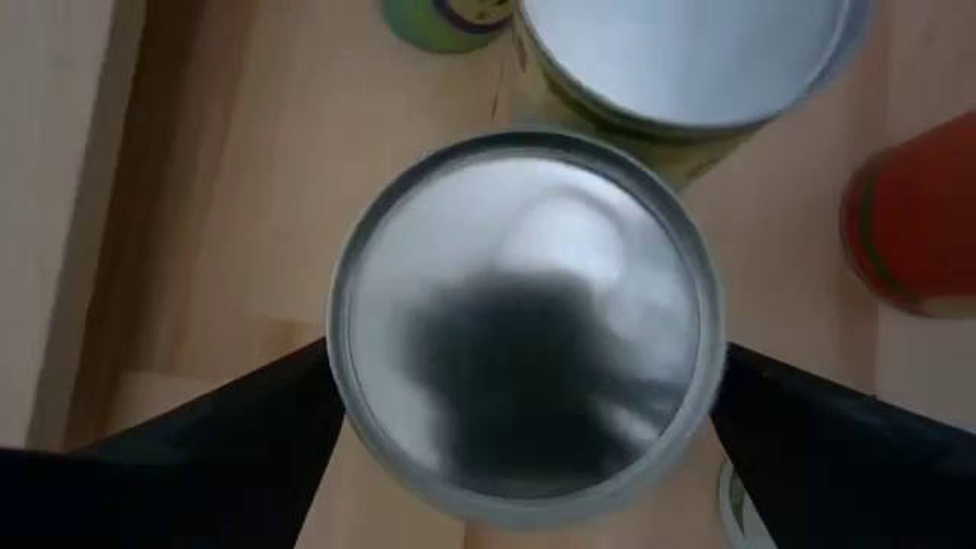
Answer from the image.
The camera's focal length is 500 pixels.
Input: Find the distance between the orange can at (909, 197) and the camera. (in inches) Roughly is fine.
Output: 6 inches
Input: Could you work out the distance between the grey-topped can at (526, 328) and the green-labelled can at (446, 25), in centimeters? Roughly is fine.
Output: 14 centimeters
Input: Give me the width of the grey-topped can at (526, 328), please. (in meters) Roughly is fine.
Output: 0.07 meters
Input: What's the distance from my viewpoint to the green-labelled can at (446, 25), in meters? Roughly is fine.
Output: 0.18 meters
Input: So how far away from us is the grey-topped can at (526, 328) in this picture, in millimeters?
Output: 84 millimeters
